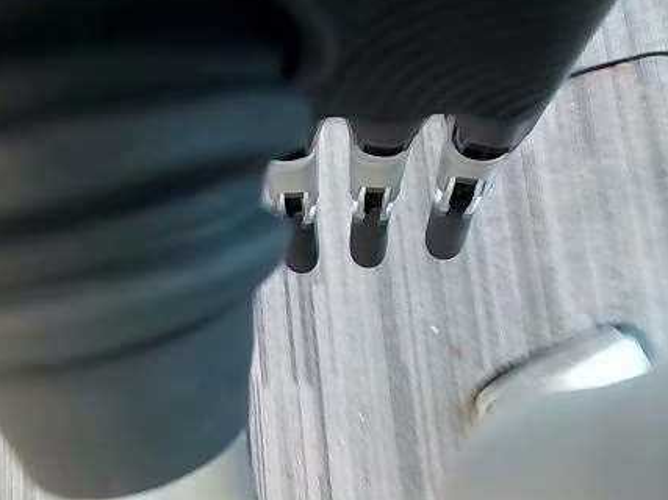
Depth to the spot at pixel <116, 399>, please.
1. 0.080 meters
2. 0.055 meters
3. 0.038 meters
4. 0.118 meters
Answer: 2
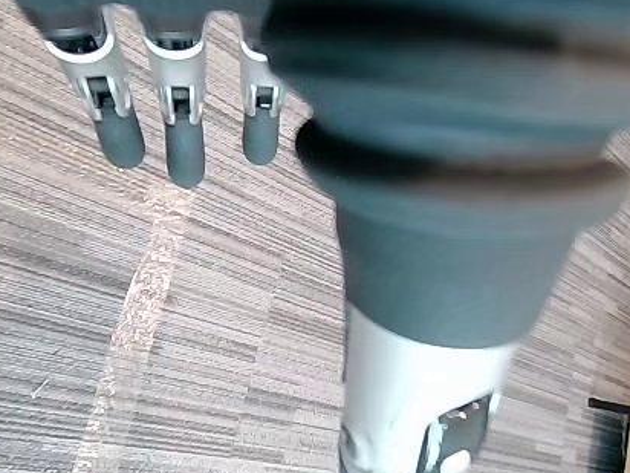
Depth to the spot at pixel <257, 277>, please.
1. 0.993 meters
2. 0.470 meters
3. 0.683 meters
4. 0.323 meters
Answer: 3
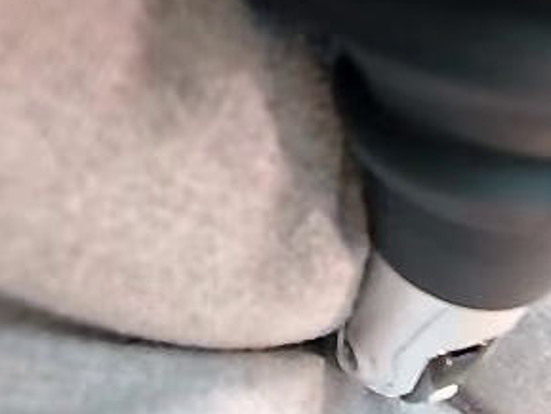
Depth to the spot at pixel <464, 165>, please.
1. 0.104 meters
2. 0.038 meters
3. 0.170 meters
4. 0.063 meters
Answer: 4
